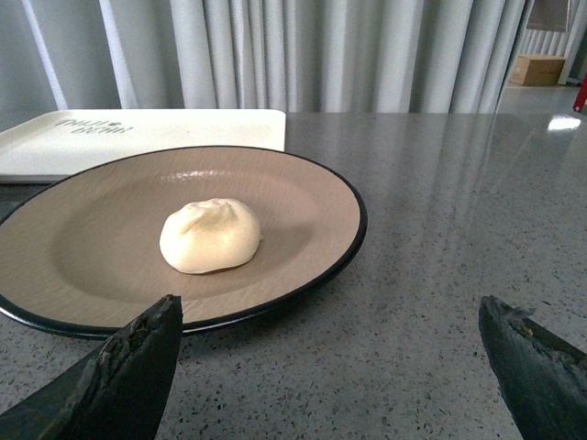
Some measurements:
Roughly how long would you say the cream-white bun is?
about 0.061m
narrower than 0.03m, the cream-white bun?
no
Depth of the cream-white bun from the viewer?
about 0.209m
